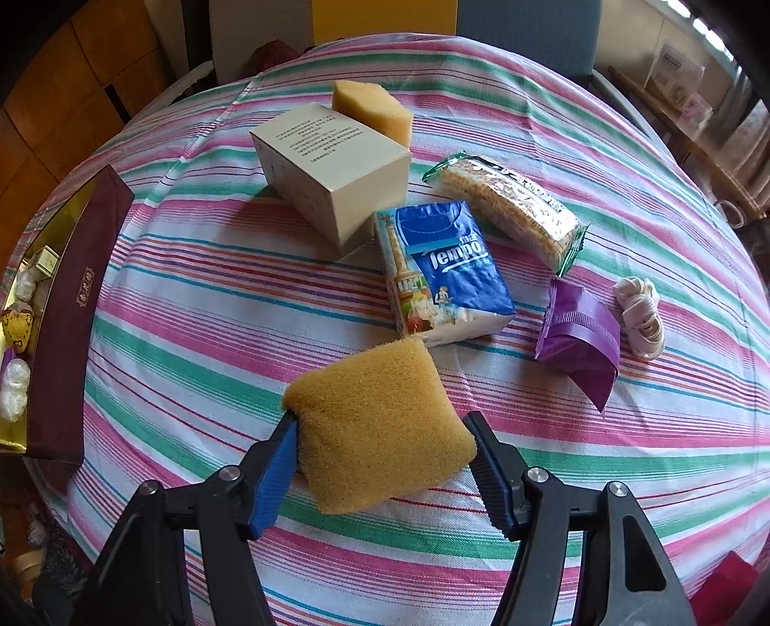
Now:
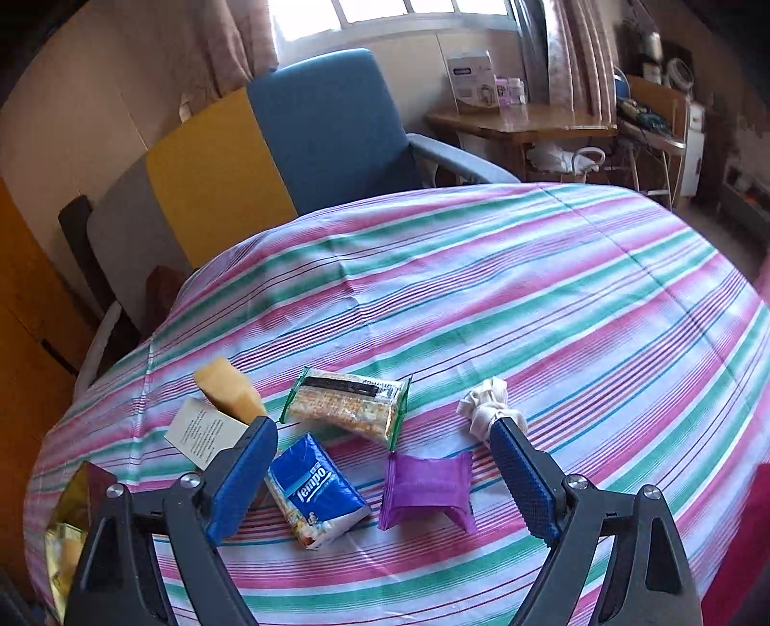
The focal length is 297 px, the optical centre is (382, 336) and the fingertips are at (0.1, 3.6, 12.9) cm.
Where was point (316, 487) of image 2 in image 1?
[462, 260]
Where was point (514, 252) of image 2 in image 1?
[673, 213]
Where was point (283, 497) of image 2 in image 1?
[403, 252]
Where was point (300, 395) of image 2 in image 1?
[463, 164]
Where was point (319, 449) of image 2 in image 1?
[474, 225]
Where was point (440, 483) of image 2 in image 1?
[608, 336]
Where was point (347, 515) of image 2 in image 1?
[494, 314]
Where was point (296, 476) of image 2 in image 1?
[436, 235]
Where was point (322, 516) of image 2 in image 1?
[460, 299]
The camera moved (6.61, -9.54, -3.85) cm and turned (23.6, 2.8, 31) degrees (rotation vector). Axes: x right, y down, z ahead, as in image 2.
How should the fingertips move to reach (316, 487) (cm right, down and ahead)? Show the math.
Same point in image 1: (462, 260)
Lens distortion: too large to triangulate
Depth by eye ~ 17.7 cm
Right of the camera ~ -4.4 cm
Down from the camera ~ 10.1 cm
Offset = (right, down, depth) - fingertips = (-4.4, 10.1, 17.7) - (0.1, 3.6, 12.9) = (-4.5, 6.5, 4.8) cm
Between the fingers? no
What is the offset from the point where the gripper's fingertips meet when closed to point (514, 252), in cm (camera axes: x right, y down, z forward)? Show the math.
Same point in image 1: (673, 213)
Lens distortion: too large to triangulate
Depth by eye ~ 30.3 cm
Right of the camera ~ 15.0 cm
Down from the camera ~ -9.6 cm
Offset = (right, down, depth) - fingertips = (15.0, -9.6, 30.3) - (0.1, 3.6, 12.9) = (14.9, -13.2, 17.4) cm
Between the fingers? no
